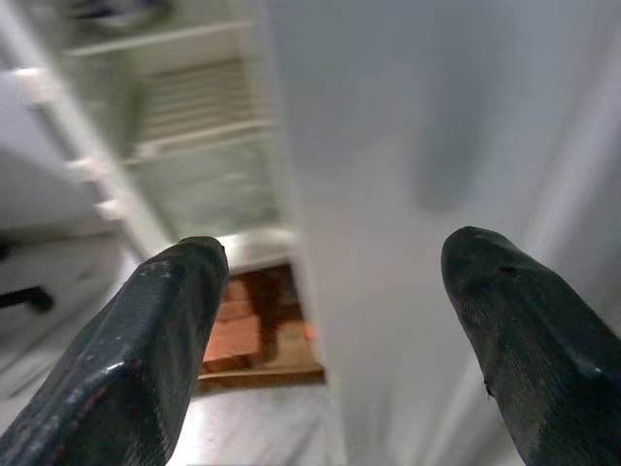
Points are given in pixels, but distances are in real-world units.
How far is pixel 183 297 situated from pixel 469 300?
0.058m

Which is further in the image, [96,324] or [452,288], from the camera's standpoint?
[452,288]

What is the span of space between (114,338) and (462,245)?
74 mm

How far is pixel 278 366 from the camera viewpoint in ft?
2.765

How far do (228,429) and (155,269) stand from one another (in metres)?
0.844

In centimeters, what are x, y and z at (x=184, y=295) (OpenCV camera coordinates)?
(-2.3, 1.1, 7.0)

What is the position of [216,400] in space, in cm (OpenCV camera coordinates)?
(-20.4, 35.8, 83.5)

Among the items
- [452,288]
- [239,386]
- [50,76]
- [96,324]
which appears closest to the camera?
[96,324]

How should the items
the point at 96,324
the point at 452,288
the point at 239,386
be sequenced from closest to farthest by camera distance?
the point at 96,324 → the point at 452,288 → the point at 239,386

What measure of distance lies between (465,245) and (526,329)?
3.0 centimetres

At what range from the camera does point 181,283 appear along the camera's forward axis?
0.069 m

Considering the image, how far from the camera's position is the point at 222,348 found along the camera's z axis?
2.743 feet

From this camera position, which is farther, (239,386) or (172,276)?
(239,386)

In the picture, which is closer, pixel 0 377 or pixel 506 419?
pixel 506 419

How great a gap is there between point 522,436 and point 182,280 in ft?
0.219

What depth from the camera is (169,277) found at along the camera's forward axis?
0.069 m

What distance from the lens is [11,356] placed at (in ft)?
3.016

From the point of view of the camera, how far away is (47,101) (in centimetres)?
48.6

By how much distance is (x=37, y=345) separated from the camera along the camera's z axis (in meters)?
0.930

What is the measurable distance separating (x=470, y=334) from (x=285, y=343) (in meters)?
0.828

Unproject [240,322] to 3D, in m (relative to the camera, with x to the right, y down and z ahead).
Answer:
(-0.159, 0.198, 0.863)

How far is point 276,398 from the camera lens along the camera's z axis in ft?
2.714

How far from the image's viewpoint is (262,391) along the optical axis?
83.7 cm
